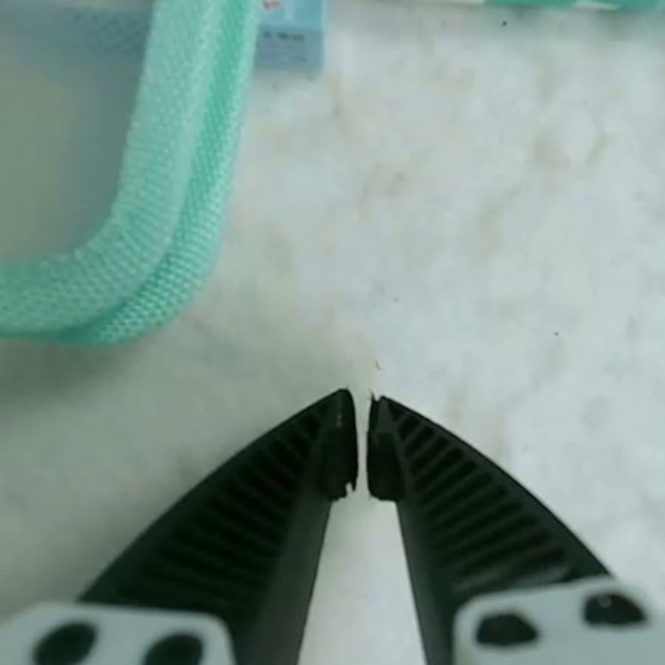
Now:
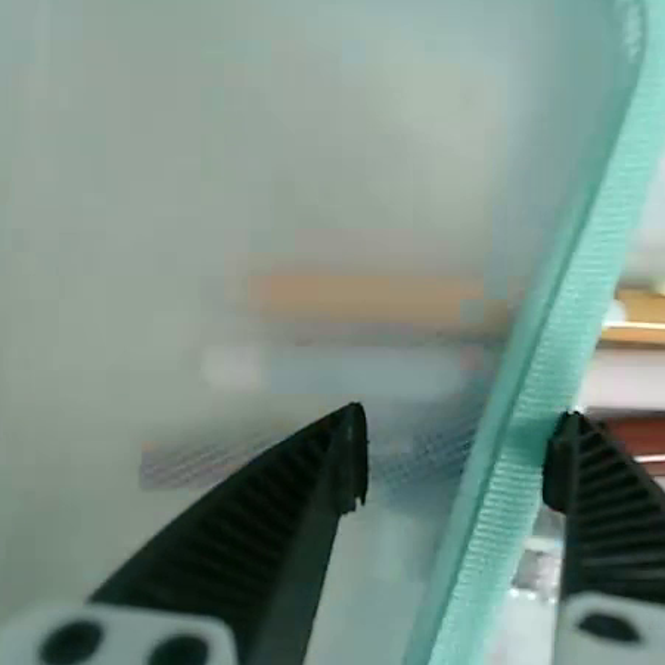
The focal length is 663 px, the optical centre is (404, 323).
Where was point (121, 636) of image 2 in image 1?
on the gripper
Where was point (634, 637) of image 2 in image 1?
on the gripper
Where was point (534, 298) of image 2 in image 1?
out of view
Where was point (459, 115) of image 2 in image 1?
out of view
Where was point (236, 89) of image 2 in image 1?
out of view
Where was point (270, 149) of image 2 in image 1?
out of view
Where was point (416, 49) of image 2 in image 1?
out of view
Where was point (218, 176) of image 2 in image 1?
out of view
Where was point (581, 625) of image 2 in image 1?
on the gripper
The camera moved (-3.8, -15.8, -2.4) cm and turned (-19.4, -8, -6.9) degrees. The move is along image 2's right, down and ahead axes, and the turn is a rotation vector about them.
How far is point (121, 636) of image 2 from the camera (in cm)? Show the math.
Match in image 1: it moves with the camera, so can't triangulate
Depth ≈ 7.4 cm
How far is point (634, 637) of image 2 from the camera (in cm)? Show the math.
Match in image 1: it moves with the camera, so can't triangulate
Depth ≈ 7.5 cm
